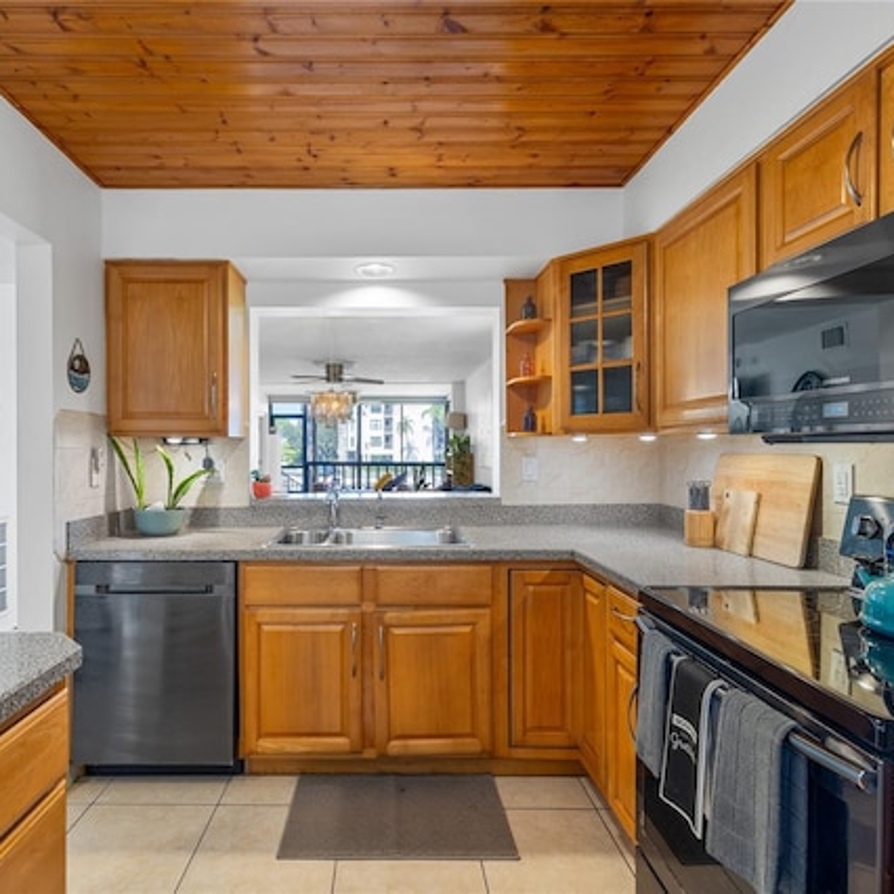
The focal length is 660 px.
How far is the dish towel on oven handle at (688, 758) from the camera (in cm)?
138.5
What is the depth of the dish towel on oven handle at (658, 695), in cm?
158.4
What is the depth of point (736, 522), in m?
2.274
